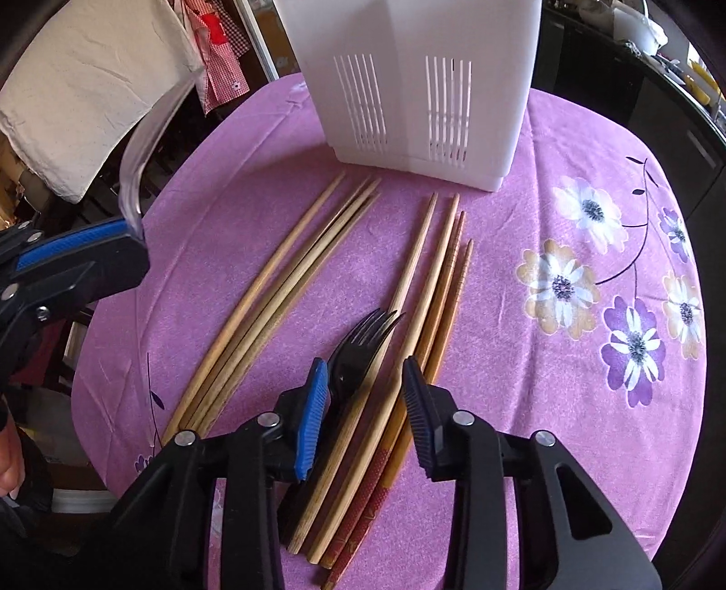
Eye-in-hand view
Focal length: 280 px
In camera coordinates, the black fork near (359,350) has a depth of 141 millimetres.
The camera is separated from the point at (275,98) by 300 millimetres.
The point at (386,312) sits 150 millimetres from the camera.
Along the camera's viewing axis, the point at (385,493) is 111 millimetres out.
